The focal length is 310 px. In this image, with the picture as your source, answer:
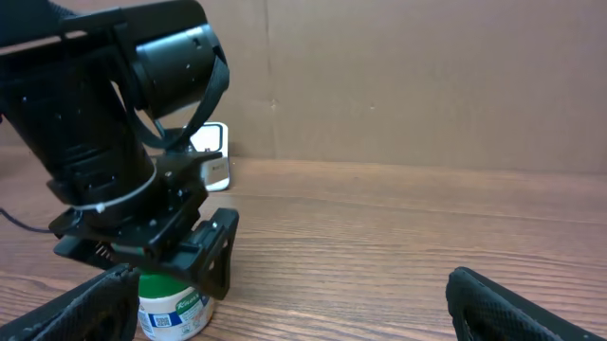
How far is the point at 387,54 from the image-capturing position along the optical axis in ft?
1.76

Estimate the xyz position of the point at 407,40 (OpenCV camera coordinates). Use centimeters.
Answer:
(18.2, -22.0, 52.1)

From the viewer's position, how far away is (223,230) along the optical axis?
0.23 m

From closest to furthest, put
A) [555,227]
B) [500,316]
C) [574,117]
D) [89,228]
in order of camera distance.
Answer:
1. [500,316]
2. [89,228]
3. [555,227]
4. [574,117]

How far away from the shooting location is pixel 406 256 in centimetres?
37.4

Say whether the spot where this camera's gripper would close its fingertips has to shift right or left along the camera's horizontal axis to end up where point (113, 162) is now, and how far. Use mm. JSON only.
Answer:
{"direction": "left", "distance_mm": 114}

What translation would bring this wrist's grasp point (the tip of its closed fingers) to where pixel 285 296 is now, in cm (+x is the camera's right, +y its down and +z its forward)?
(-1.5, 9.9, 22.9)

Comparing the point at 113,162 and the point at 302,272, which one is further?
the point at 302,272

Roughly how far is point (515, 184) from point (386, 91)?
0.28 m

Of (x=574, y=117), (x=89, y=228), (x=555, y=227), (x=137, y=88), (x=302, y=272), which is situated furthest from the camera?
(x=574, y=117)

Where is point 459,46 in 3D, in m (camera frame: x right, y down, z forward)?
(0.265, -0.204, 0.510)

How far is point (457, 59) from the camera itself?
518 millimetres

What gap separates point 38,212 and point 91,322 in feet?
1.80

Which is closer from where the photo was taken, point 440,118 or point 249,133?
point 440,118

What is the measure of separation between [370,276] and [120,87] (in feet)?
0.98

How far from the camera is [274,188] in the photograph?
0.54 meters

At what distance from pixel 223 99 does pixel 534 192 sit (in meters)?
0.59

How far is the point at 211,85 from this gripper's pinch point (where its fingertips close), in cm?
15.0

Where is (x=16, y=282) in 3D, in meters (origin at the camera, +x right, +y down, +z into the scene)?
(-0.324, 0.130, 0.348)

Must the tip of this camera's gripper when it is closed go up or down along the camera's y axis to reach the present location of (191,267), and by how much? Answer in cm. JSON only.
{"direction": "down", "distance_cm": 2.9}

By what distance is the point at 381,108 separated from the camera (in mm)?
576

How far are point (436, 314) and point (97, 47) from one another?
348 millimetres

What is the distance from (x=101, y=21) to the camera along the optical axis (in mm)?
161

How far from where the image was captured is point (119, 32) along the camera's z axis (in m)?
0.17

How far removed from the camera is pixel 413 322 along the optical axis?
29.1cm

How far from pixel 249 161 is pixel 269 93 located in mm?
147

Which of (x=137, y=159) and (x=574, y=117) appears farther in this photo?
(x=574, y=117)
